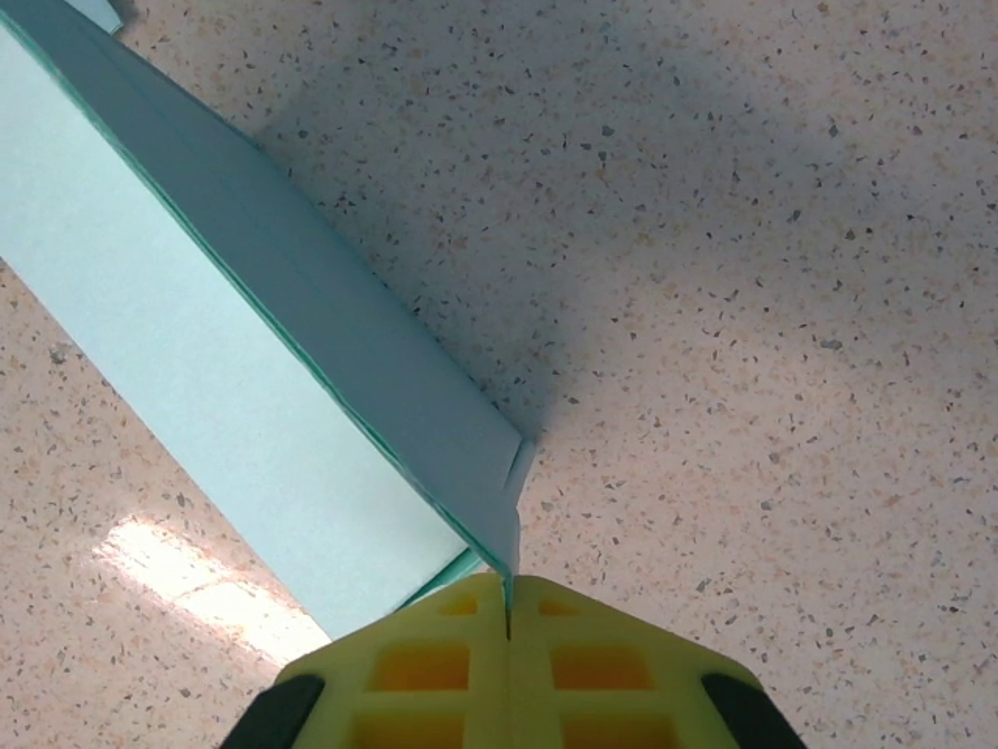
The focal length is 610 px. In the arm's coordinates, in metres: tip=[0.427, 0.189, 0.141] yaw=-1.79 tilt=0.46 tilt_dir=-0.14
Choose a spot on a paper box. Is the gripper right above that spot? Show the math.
Paper box: at (220, 392)
Spot straight below the gripper: (521, 477)
Error right in the image ≈ -0.055 m
Error up in the image ≈ 0.033 m
Image right, in the arm's axes = (cos(yaw), sin(yaw)) = (cos(-1.79), sin(-1.79)) = (-0.217, -0.976)
Image up, in the arm's axes = (-sin(yaw), cos(yaw)) = (0.976, -0.217)
Move = error right · image right + error up · image up = -0.055 · (-0.217, -0.976) + 0.033 · (0.976, -0.217) = (0.044, 0.047) m
Goal = tip + move = (0.427, 0.189) + (0.044, 0.047) = (0.471, 0.236) m
Distance to move = √(0.044² + 0.047²) = 0.064 m
Lined up (within 0.02 m)? 0.064 ≥ 0.02, so no
